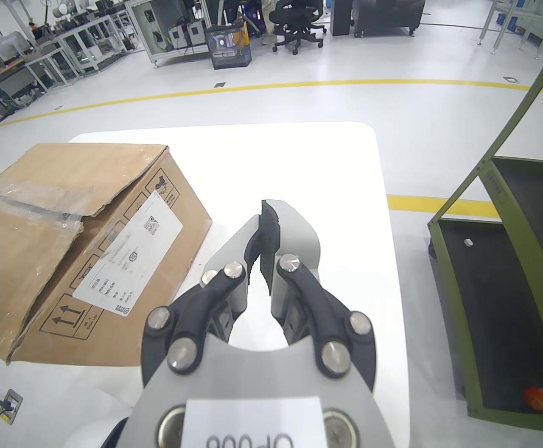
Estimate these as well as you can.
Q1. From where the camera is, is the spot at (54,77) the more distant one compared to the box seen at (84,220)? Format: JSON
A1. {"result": true}

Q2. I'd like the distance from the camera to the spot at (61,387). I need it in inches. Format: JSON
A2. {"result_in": 9.8}

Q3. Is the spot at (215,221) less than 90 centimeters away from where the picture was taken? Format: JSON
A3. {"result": true}

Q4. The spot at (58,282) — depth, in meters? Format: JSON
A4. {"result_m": 0.156}

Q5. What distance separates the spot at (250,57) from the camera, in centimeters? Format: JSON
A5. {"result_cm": 242.9}

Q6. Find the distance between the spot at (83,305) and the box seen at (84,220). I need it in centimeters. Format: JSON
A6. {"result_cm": 7.9}

